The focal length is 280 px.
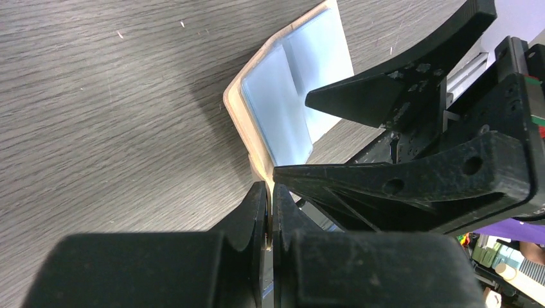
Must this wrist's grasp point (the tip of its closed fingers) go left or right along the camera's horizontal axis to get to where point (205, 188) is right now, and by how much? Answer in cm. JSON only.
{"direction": "left", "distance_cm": 4.4}

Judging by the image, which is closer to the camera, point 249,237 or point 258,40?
point 249,237

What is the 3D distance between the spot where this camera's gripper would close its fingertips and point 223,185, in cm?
6.5

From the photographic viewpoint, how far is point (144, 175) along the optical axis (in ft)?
0.539

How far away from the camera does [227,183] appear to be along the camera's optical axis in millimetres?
208

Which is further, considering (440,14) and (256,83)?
(440,14)

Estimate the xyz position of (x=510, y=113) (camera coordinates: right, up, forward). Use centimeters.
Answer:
(9.3, 1.6, 10.7)

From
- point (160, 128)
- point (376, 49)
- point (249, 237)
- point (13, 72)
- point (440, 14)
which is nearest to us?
point (249, 237)

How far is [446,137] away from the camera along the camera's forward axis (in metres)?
0.146

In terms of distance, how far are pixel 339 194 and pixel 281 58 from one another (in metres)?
0.104

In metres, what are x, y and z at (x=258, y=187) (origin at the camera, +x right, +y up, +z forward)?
(-0.007, -0.016, 0.136)

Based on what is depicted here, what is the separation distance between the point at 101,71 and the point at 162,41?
1.43 inches

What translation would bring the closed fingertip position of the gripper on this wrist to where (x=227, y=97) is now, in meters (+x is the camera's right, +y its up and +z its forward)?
(-0.022, 0.050, 0.004)

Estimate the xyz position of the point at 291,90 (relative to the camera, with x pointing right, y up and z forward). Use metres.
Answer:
(0.014, 0.049, 0.210)

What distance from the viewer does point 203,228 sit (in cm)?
20.3

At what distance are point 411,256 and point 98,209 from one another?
165 mm

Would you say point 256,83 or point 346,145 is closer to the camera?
point 256,83

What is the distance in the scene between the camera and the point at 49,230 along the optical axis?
0.139 metres

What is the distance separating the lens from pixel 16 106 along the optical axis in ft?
0.393

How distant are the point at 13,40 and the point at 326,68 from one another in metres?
0.199

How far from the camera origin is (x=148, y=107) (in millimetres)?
156

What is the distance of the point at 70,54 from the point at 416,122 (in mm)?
205

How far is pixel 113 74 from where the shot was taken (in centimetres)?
14.1

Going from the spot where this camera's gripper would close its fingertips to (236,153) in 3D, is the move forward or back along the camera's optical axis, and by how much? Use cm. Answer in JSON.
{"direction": "forward", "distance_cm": 5.7}

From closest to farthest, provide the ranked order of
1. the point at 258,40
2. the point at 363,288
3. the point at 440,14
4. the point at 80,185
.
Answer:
the point at 363,288
the point at 80,185
the point at 258,40
the point at 440,14

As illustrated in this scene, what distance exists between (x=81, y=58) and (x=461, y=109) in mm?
204

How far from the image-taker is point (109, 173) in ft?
0.496
